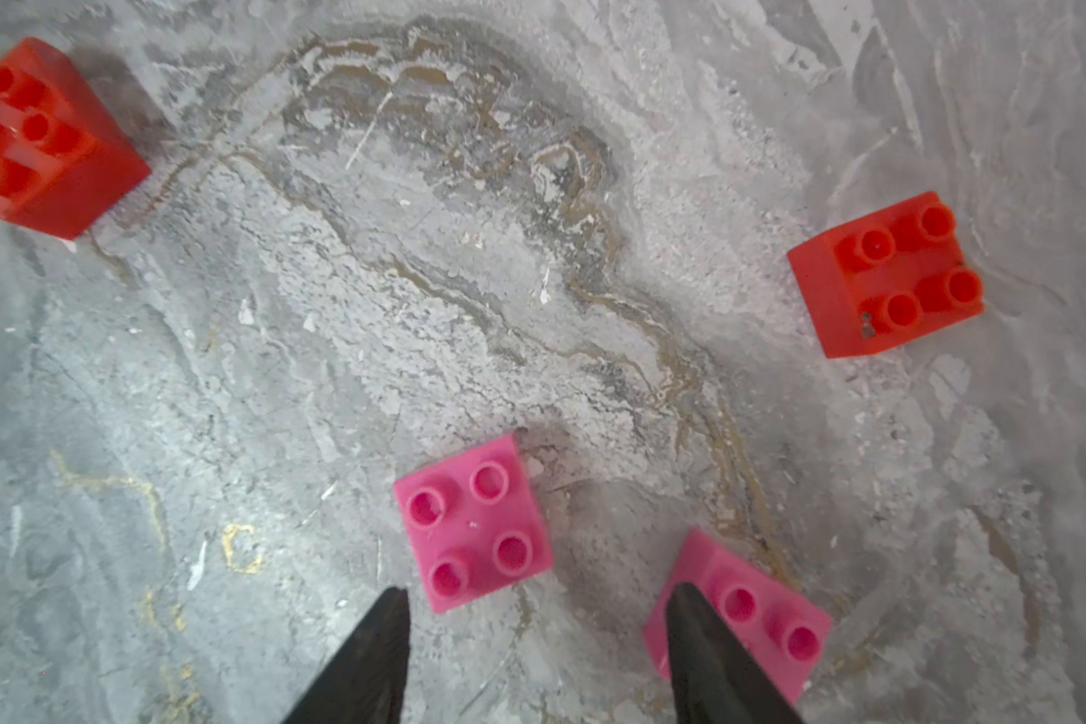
the pink lego brick near (472, 515) width (real) (centimetres):
3
